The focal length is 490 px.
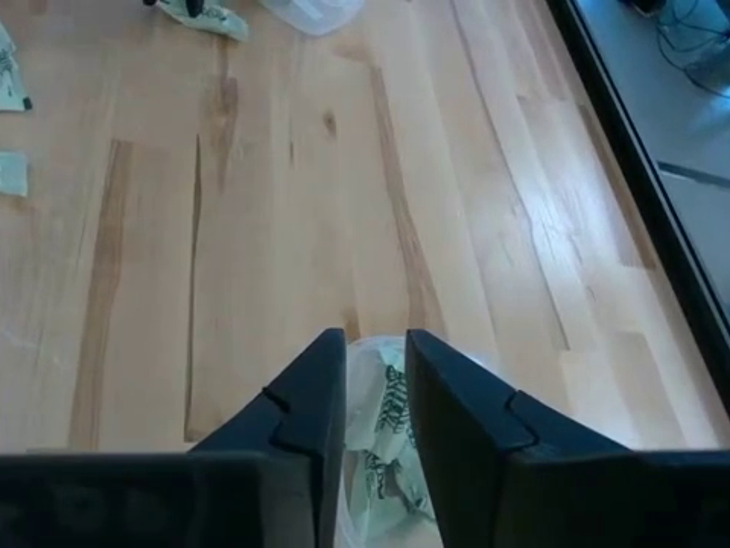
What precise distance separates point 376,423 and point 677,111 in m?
2.883

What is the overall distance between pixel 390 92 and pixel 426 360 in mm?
308

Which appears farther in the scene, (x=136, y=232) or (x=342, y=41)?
(x=342, y=41)

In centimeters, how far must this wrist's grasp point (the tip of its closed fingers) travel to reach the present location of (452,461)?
3.3

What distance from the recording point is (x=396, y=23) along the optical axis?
0.407 metres

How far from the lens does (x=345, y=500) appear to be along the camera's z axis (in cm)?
21.1

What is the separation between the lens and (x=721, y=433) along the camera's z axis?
337 millimetres

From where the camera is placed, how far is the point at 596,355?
0.323 m

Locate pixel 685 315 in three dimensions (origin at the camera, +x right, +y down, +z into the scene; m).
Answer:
(0.237, 0.031, 0.379)

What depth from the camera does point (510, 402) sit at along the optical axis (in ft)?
0.244

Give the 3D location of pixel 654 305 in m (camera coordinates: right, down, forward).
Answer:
(0.211, 0.023, 0.372)

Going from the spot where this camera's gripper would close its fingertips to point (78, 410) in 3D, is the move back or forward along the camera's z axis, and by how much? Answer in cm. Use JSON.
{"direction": "forward", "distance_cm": 8.1}

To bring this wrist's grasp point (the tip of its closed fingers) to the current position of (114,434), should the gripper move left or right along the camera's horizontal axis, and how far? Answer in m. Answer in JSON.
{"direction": "left", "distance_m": 0.104}

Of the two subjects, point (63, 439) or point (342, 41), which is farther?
point (342, 41)

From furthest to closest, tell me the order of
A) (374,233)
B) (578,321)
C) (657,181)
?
(657,181), (578,321), (374,233)

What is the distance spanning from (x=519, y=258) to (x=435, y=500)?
26.8 centimetres

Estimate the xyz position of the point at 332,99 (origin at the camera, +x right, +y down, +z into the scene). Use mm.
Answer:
(-22, -117, 333)

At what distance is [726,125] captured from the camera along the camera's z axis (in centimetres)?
264.1

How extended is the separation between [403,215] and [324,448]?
0.843ft

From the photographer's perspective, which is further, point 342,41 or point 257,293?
point 342,41

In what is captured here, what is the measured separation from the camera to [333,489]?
0.261ft

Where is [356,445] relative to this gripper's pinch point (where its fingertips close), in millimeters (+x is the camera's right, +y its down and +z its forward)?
(-8, 55, 103)

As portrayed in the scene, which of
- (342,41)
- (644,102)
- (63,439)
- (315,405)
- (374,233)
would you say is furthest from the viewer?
(644,102)

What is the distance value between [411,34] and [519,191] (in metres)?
0.160

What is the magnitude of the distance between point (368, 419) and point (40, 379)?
0.134 metres

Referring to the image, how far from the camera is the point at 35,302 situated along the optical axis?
0.660 ft

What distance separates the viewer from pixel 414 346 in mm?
99
